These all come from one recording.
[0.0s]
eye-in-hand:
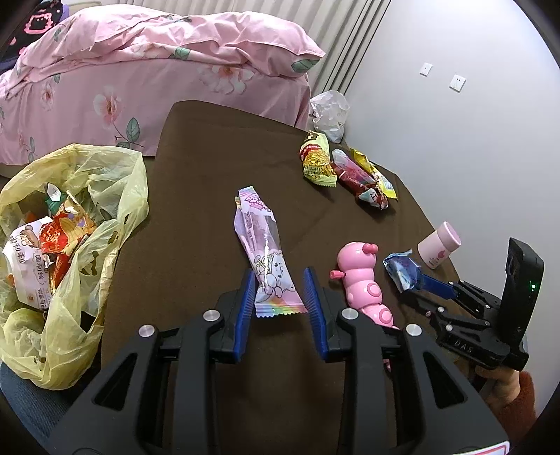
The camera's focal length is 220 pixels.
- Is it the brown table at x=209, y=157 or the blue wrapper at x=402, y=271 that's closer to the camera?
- Between the brown table at x=209, y=157 and the blue wrapper at x=402, y=271, the one that comes first in depth is the blue wrapper.
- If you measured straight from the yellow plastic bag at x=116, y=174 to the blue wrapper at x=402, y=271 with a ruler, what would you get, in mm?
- Measured point to point, the yellow plastic bag at x=116, y=174 and the blue wrapper at x=402, y=271 are 320 millimetres apart.
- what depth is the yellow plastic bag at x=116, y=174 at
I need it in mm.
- The distance between the lens and the yellow plastic bag at x=116, y=174 is 175 millimetres.
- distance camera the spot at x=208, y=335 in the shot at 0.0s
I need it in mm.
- The estimated depth of the spot at x=208, y=335 in the shot at 0.0s from the camera is 66 millimetres.
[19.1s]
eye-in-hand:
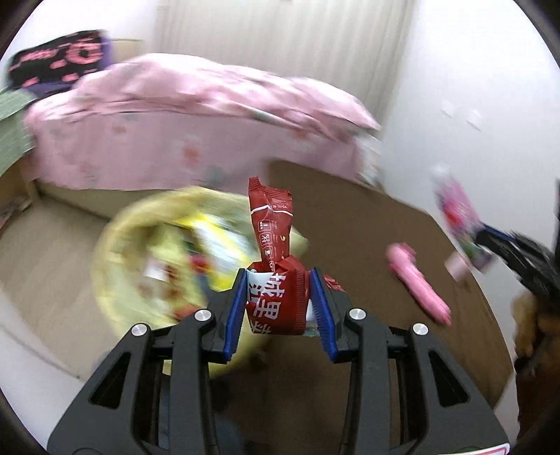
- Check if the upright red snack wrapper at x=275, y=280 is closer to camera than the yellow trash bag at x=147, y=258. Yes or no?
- Yes
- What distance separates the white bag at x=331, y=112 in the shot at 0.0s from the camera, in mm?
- The photo places the white bag at x=331, y=112 in the shot at 0.0s at a depth of 1602 millimetres.
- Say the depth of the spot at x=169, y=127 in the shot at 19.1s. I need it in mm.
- Seen from the camera, the spot at x=169, y=127 in the shot at 19.1s lies at a depth of 538 millimetres.
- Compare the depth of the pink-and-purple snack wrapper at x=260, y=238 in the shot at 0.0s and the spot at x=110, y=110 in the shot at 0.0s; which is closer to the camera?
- Measured from the camera, the closer of the pink-and-purple snack wrapper at x=260, y=238 in the shot at 0.0s and the spot at x=110, y=110 in the shot at 0.0s is the pink-and-purple snack wrapper at x=260, y=238 in the shot at 0.0s.
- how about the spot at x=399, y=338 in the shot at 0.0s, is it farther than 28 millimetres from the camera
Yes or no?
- Yes
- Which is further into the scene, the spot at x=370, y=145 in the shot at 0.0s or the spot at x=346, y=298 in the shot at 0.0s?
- Of the spot at x=370, y=145 in the shot at 0.0s and the spot at x=346, y=298 in the shot at 0.0s, the more remote from the camera is the spot at x=370, y=145 in the shot at 0.0s.
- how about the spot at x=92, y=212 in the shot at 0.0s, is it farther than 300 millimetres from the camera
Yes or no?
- No
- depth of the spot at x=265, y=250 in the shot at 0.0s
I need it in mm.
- The camera sees the spot at x=265, y=250 in the shot at 0.0s at a depth of 143 millimetres.
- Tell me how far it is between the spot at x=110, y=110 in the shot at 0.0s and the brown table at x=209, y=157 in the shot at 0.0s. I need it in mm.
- The straight-line distance between the spot at x=110, y=110 in the shot at 0.0s and the brown table at x=209, y=157 in the shot at 0.0s is 425 millimetres.
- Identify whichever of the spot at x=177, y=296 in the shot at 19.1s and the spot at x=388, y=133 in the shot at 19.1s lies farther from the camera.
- Between the spot at x=177, y=296 in the shot at 19.1s and the spot at x=388, y=133 in the shot at 19.1s, the one lying at greater depth is the spot at x=388, y=133 in the shot at 19.1s.
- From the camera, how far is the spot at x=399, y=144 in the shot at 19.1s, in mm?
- The spot at x=399, y=144 in the shot at 19.1s sits 1616 millimetres from the camera.
